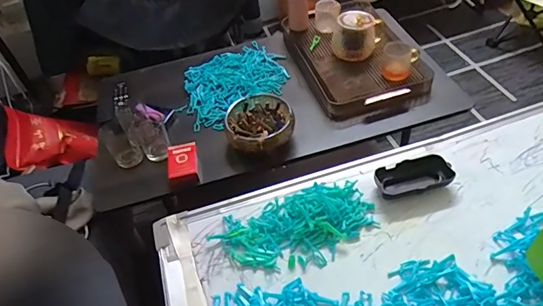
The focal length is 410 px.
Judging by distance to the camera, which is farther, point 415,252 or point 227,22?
point 227,22

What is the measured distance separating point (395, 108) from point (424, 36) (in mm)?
1002

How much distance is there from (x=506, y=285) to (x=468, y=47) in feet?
4.533

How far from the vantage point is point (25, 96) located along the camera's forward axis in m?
1.719

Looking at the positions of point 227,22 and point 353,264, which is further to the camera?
point 227,22

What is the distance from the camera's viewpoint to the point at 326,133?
33.92 inches

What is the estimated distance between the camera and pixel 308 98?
92.5 cm

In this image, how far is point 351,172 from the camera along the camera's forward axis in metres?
0.628

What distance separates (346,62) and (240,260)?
0.578 m

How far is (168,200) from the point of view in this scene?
0.812m

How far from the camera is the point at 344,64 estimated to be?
3.115 ft

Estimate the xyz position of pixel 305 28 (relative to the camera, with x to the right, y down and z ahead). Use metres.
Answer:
(0.088, -0.327, 1.084)

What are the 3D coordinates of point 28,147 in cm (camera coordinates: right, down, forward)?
(-74.7, -1.6, 127.4)

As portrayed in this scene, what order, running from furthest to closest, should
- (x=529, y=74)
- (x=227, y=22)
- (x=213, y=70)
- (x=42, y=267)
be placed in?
(x=529, y=74) → (x=227, y=22) → (x=213, y=70) → (x=42, y=267)

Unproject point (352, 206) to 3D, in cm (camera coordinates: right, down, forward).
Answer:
(11.3, 7.5, 57.6)

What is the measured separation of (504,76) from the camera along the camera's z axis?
1.526m

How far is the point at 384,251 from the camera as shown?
541mm

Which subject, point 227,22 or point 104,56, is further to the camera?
point 104,56

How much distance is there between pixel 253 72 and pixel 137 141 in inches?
12.46

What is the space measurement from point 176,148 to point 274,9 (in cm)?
107.9

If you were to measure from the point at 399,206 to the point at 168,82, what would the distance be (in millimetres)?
804

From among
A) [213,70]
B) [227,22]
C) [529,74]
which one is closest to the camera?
[213,70]

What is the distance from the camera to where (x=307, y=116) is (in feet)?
2.928
